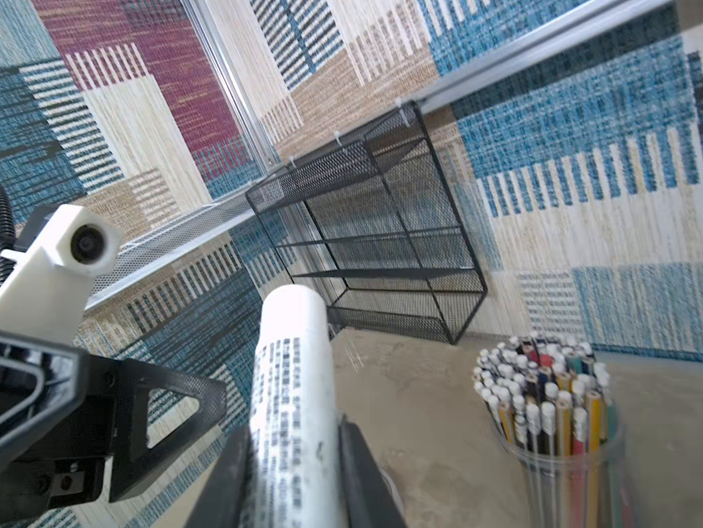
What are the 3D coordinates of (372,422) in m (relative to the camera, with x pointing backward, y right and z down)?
(-0.553, 0.026, 0.227)

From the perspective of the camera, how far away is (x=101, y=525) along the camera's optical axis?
20.87 inches

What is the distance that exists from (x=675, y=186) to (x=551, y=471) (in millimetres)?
333

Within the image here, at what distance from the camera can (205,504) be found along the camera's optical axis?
64mm

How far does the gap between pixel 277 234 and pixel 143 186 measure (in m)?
0.311

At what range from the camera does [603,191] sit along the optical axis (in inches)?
18.24

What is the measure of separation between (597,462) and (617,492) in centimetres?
3.2

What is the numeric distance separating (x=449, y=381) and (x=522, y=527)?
21.1cm

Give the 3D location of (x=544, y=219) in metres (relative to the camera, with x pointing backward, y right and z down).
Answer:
(-0.515, 0.253, -0.057)

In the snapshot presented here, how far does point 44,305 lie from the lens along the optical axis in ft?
0.509

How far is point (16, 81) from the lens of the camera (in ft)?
1.517

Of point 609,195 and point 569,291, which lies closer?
point 609,195

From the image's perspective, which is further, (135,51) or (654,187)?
(135,51)

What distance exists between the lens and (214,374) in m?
0.681

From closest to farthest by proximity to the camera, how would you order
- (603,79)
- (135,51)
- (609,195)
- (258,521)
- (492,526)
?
1. (258,521)
2. (492,526)
3. (603,79)
4. (609,195)
5. (135,51)

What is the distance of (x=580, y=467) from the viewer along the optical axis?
10.05 inches

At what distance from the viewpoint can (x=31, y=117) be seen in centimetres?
47.7

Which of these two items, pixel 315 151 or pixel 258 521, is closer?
pixel 258 521

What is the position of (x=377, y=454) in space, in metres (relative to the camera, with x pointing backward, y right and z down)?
(-0.498, 0.030, 0.245)

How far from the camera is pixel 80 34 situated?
0.528 m

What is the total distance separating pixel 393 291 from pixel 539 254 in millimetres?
272

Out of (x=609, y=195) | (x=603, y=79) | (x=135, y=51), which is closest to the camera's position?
(x=603, y=79)

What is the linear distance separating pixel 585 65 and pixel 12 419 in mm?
532
